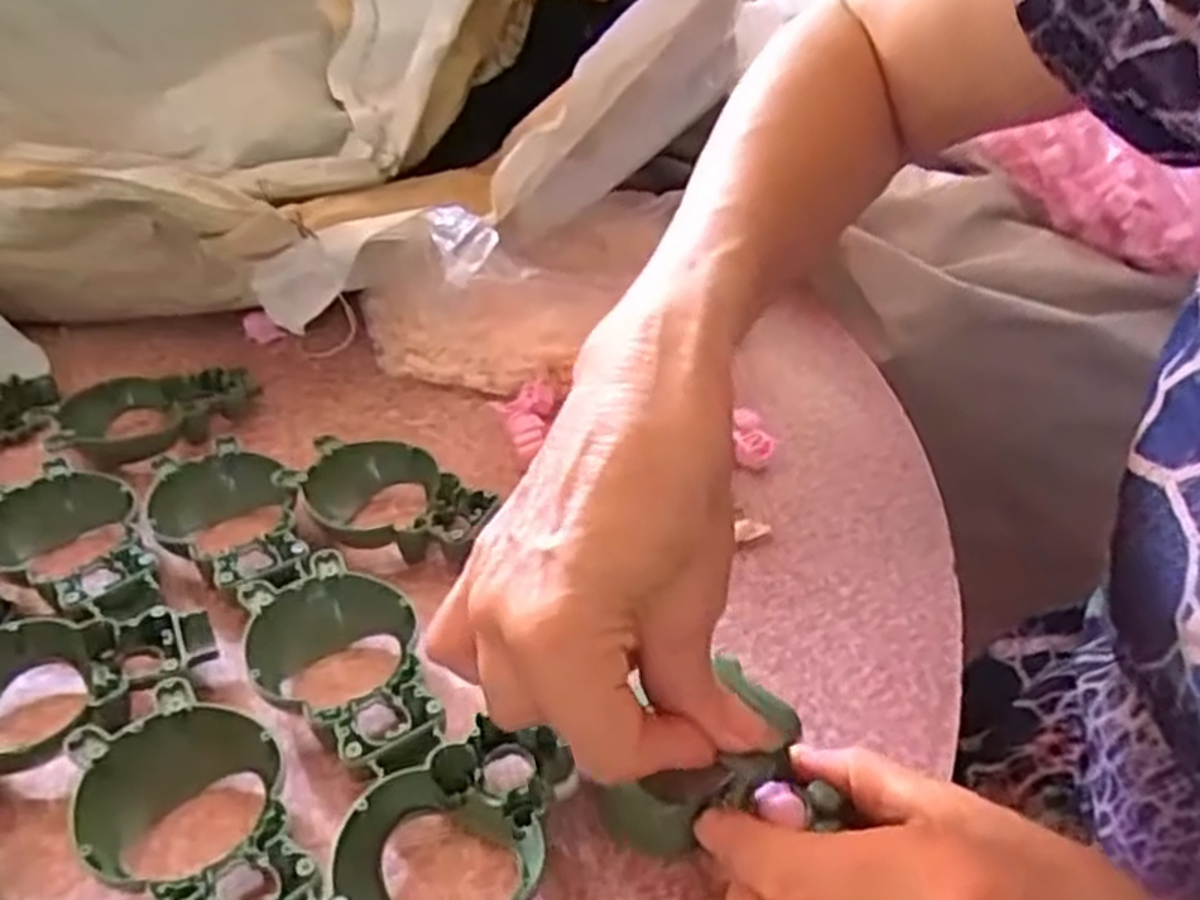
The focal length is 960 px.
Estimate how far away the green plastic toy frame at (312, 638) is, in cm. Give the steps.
Endpoints: (354, 571), (354, 770)
True size ≈ 7.1 cm
Size in pixels = 770 − 571 = 199 px
Depth = focal length × true size / size in pixels = 960 × 7.1 / 199 = 34.3 cm
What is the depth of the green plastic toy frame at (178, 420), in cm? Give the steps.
Endpoints: (61, 438), (255, 382)
True size ≈ 10.1 cm
Size in pixels = √((255 − 61)² + (438 − 382)²) = 202 px
Depth = focal length × true size / size in pixels = 960 × 10.1 / 202 = 48.0 cm
